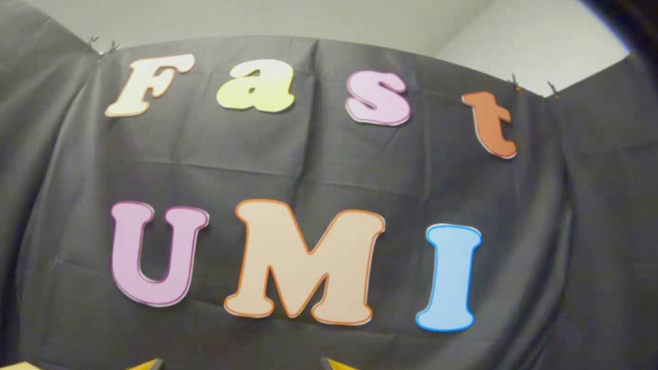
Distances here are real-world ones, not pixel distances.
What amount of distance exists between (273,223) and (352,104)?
406 millimetres

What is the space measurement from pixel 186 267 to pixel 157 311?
0.151 meters

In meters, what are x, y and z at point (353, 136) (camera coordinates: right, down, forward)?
(0.064, -0.138, 0.748)

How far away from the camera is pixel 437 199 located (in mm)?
715

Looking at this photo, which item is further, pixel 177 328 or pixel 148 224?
pixel 148 224

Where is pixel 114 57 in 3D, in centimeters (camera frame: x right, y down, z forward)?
(-69.6, -58.3, 82.1)

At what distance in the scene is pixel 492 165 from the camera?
0.768 meters

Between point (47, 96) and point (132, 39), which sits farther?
point (132, 39)

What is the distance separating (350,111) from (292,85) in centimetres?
16.7

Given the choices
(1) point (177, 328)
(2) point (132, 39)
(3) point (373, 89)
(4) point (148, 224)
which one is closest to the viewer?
(1) point (177, 328)

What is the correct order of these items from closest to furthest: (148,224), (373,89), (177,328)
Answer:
1. (177,328)
2. (148,224)
3. (373,89)

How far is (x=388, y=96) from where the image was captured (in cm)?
80.1

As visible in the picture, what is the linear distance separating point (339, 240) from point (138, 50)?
3.191 feet

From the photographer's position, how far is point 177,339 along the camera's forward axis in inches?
22.13

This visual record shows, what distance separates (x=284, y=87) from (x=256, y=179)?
1.001 ft

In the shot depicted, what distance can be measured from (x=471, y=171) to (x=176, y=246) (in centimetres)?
76.4

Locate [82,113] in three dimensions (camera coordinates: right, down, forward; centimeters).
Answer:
(-74.5, -31.8, 73.4)

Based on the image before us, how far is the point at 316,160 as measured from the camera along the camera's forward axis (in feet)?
2.359

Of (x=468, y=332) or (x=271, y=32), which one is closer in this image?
(x=468, y=332)

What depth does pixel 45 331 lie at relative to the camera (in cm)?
50.2

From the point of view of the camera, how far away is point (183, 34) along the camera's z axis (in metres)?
1.210

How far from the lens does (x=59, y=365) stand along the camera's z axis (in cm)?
46.9

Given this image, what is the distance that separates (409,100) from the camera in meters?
0.803
